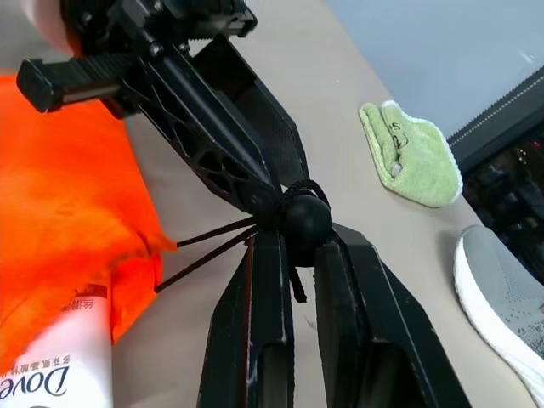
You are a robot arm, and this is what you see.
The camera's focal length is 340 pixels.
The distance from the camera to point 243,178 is 110 mm.
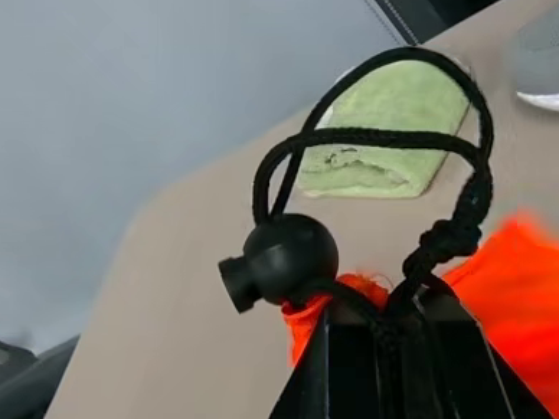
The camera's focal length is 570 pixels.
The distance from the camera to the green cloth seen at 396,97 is 467 mm.
